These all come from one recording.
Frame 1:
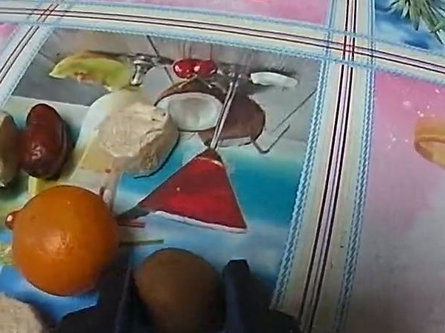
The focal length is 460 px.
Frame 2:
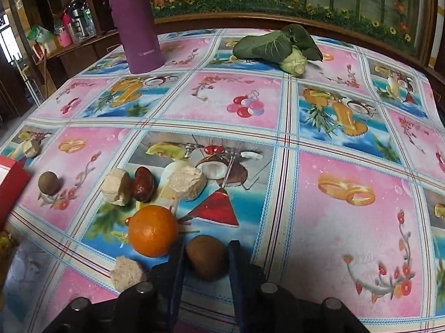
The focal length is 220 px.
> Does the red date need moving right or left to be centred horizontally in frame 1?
Right.
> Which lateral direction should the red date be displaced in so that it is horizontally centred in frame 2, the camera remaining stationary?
Right.
